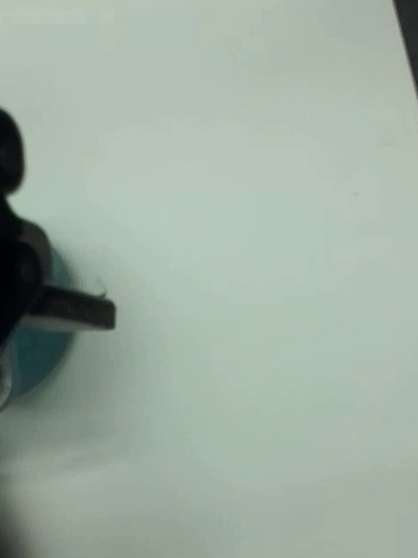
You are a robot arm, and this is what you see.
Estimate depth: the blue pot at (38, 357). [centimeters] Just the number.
35.2
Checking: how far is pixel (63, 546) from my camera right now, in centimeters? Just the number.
36.3
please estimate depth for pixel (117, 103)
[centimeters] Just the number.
40.3
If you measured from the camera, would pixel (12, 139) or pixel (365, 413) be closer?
pixel (12, 139)
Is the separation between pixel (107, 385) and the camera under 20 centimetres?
no
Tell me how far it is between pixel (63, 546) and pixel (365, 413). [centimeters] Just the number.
19.3
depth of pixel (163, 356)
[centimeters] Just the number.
36.9
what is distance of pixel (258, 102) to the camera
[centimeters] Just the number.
38.2
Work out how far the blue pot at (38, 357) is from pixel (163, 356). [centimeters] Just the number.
7.2
